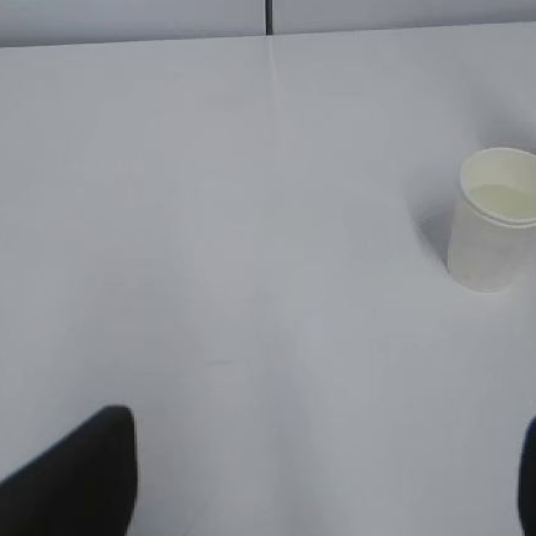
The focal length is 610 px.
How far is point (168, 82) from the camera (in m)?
0.621
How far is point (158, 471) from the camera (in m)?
0.364
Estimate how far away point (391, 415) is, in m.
0.393
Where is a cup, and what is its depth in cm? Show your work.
Pixel: (498, 223)
Opposite edges: (492, 291), (518, 149)
Apparent span = √((518 - 492)² + (291 - 149)²) = 144 px
Real span ≈ 10.5 cm
Depth = focal length · real span / apparent span = 610 · 10.5 / 144 = 44.5 cm
